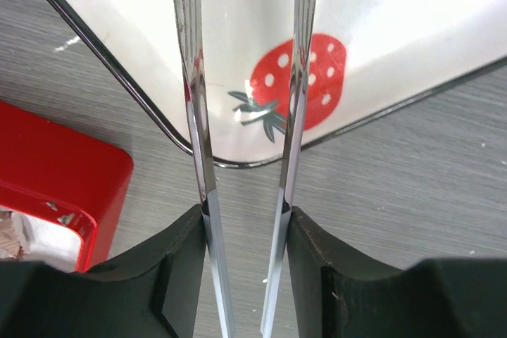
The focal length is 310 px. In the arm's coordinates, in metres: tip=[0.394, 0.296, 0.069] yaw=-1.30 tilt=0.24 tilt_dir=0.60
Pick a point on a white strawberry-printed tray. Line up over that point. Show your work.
White strawberry-printed tray: pixel (393, 42)
Where the gripper would land: (250, 166)
Offset right in the picture ≈ 0.066 m
Offset up in the picture ≈ 0.069 m
Picture right, in the arm's axes = (cos(yaw), sin(yaw)) = (cos(-1.30), sin(-1.30)) = (0.267, -0.964)
Picture up, in the arm's axes = (-sin(yaw), cos(yaw)) = (0.964, 0.267)
Move = offset right × picture right + offset up × picture up = 0.066 × (0.267, -0.964) + 0.069 × (0.964, 0.267) = (0.084, -0.045) m
Target = tip + move = (0.394, 0.296) + (0.084, -0.045) = (0.478, 0.251) m
Length of the move = √(0.084² + (-0.045)²) = 0.095 m
Lined up to begin with (within 0.02 m)? 0.095 ≥ 0.02, so no
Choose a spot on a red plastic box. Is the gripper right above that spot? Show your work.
Red plastic box: pixel (41, 141)
Where the gripper would land: (250, 166)
Offset right in the picture ≈ -0.121 m
Offset up in the picture ≈ 0.014 m
Picture right, in the arm's axes = (cos(yaw), sin(yaw)) = (cos(-1.30), sin(-1.30)) = (0.267, -0.964)
Picture up, in the arm's axes = (-sin(yaw), cos(yaw)) = (0.964, 0.267)
Move = offset right × picture right + offset up × picture up = -0.121 × (0.267, -0.964) + 0.014 × (0.964, 0.267) = (-0.019, 0.120) m
Target = tip + move = (0.394, 0.296) + (-0.019, 0.120) = (0.375, 0.416) m
Length of the move = √((-0.019)² + 0.120²) = 0.121 m
Lined up (within 0.02 m)? 0.121 ≥ 0.02, so no
